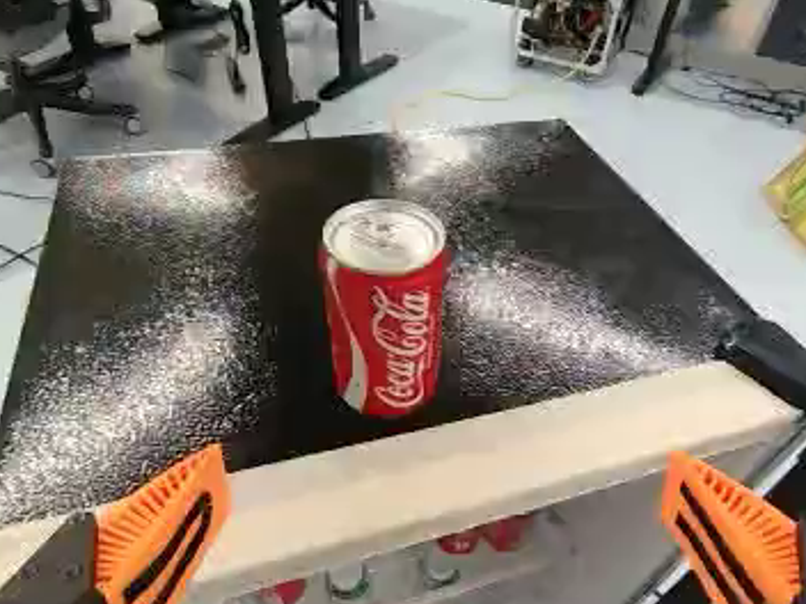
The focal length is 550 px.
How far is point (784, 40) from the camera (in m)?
2.77
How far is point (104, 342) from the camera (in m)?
0.33
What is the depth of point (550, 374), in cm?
34.1
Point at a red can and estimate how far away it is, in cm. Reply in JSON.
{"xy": [385, 259], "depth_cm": 23.6}
